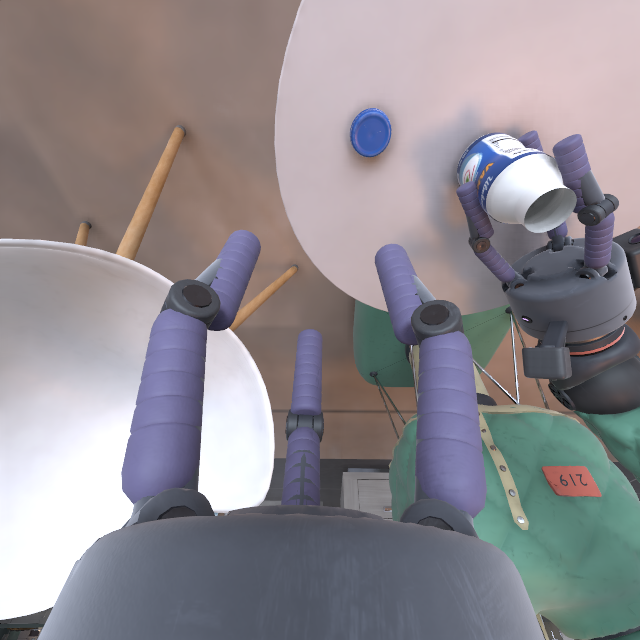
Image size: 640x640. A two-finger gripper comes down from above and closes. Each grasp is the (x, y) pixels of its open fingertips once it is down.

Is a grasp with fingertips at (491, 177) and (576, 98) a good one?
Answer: No

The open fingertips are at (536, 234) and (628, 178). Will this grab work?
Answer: Yes

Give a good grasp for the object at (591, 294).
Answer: [[502, 240], [619, 190]]

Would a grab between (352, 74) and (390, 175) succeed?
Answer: Yes

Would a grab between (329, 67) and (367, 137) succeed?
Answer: No

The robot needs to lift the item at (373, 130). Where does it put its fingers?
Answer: [[342, 154], [400, 108]]

